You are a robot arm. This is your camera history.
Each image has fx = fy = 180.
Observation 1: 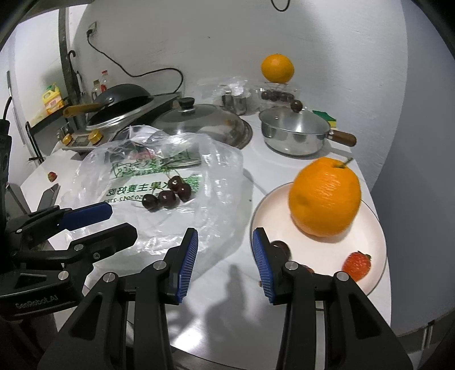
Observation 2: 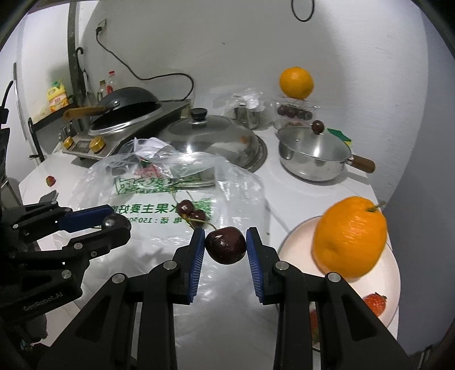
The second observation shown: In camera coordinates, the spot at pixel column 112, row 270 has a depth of 18.4cm.
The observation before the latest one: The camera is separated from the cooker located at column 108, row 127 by 39.8cm.
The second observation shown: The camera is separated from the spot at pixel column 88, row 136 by 39.5cm.
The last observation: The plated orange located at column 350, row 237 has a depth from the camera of 12.8cm.
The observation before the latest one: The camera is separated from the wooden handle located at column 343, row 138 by 30.9cm.
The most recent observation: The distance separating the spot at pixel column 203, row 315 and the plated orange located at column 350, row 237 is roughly 17.0cm.
